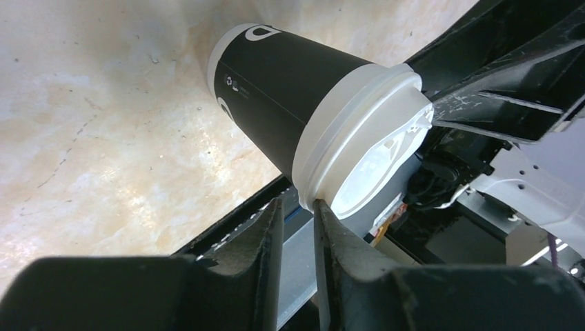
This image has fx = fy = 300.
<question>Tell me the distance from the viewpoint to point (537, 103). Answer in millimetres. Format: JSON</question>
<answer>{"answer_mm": 168}</answer>
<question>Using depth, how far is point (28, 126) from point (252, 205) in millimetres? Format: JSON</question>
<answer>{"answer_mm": 217}</answer>
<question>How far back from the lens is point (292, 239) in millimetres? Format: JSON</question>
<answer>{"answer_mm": 463}</answer>
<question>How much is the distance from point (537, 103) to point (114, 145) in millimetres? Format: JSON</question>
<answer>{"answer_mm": 247}</answer>
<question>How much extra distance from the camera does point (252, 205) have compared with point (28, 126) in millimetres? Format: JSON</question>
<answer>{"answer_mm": 193}</answer>
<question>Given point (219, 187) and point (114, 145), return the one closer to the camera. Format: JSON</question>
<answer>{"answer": "point (114, 145)"}</answer>
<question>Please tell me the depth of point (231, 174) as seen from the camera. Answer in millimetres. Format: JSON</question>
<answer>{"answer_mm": 270}</answer>
